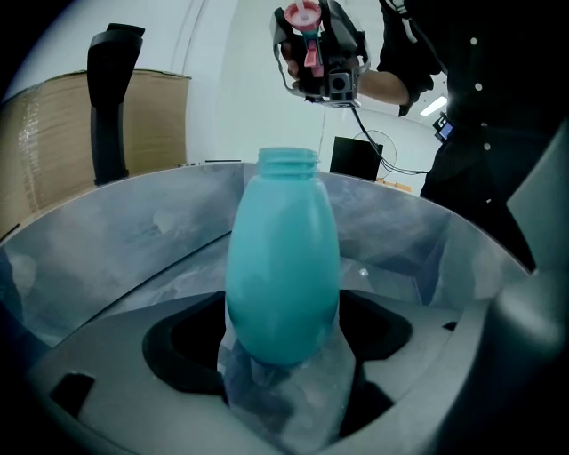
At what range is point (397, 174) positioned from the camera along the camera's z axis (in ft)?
5.857

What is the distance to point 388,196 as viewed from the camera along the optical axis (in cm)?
15.7

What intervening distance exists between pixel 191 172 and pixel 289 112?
0.975 metres

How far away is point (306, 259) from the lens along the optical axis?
2.73 inches

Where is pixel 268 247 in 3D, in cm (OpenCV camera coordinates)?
(-0.9, 1.1, 6.9)

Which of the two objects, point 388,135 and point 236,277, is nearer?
point 236,277

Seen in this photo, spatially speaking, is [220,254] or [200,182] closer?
[200,182]

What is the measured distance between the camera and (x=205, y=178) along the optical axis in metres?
0.185

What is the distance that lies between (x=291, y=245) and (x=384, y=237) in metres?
0.185

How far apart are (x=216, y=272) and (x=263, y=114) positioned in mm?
859

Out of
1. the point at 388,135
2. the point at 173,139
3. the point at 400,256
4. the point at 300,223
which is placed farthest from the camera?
the point at 388,135

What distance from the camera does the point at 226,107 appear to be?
0.437 metres

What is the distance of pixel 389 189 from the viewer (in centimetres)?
15.3

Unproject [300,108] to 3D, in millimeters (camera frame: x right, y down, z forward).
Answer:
(115, -862, 795)

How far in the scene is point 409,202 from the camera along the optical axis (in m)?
0.144

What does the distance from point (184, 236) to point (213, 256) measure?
5.7cm

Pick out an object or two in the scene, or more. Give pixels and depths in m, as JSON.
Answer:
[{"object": "teal spray bottle", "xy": [282, 258], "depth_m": 0.068}]

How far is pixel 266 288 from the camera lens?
0.071 m
